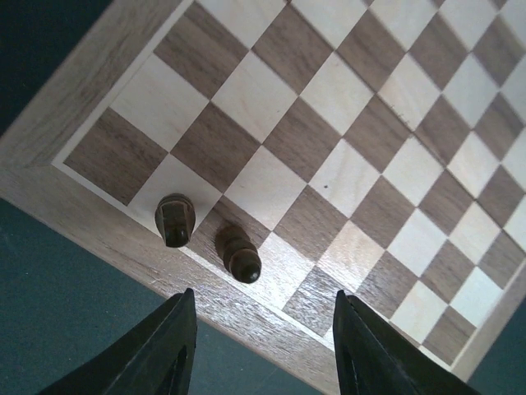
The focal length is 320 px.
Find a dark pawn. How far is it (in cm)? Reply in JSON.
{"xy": [238, 253], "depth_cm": 12.6}
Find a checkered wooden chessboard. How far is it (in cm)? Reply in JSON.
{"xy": [351, 129], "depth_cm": 16.4}
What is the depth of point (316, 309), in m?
0.172
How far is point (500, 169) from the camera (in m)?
0.194
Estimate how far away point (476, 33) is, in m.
0.178
